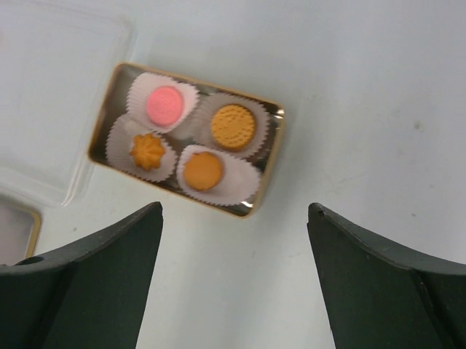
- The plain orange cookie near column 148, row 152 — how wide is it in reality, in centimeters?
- Just about 3.5 centimeters.
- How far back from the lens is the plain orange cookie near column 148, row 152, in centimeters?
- Approximately 32.2 centimeters.
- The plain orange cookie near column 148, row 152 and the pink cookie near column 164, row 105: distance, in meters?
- Roughly 0.057 meters in a straight line.
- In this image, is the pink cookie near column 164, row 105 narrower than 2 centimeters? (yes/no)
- no
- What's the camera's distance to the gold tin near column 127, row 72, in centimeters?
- I'd say 31.0 centimeters.
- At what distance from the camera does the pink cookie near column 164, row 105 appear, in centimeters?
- Roughly 32.6 centimeters from the viewpoint.
